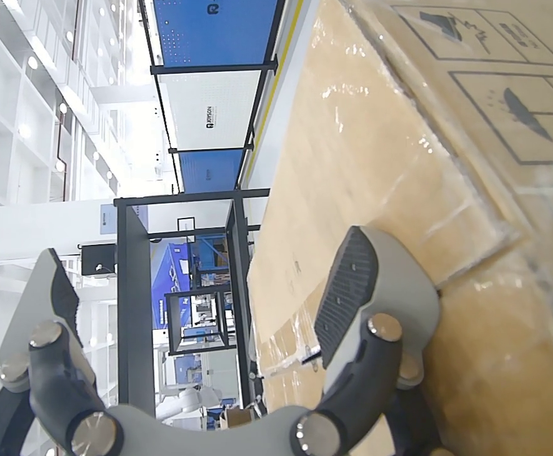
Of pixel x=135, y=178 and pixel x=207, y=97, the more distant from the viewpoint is pixel x=135, y=178.
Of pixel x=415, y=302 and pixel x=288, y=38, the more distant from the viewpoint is pixel x=288, y=38.
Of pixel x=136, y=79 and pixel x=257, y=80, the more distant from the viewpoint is pixel x=136, y=79.
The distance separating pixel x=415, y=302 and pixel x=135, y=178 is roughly 6.0 m.
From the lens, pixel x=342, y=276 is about 0.1 m away.
